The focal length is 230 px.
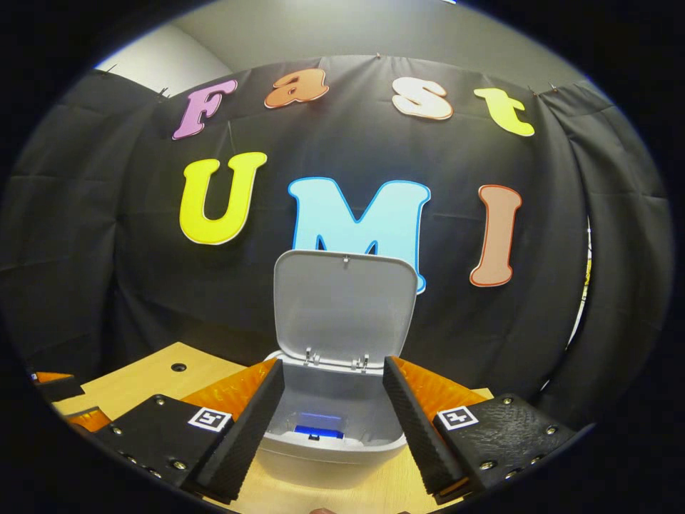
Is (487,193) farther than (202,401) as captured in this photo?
Yes

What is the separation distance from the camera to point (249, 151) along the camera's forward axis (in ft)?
1.810

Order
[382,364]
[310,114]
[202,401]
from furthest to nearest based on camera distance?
[310,114], [382,364], [202,401]

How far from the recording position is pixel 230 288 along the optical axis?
584mm

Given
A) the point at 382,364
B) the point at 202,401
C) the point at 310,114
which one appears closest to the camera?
the point at 202,401

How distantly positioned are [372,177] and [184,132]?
73.3cm

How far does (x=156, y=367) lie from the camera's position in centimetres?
46.8

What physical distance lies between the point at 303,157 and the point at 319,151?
4.4 centimetres

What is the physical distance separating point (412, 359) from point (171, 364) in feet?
2.557

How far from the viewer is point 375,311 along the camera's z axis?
0.295 metres

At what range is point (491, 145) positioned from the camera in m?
0.469

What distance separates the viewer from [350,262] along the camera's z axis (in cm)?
28.2

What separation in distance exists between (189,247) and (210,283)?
14.6 cm

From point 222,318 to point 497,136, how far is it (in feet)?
3.409

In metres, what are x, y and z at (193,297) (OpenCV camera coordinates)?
(-0.475, 0.143, 0.606)

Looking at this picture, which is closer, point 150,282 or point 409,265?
point 409,265

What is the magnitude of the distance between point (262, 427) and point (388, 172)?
0.562 metres

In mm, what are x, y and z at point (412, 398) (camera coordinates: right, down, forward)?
(36, 80, 89)

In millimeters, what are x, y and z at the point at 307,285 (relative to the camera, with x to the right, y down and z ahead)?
(-45, 42, 295)

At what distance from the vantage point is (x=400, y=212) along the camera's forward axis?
1.640 feet

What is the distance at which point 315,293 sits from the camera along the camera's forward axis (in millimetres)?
297

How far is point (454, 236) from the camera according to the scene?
0.500 m

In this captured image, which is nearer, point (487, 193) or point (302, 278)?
point (302, 278)
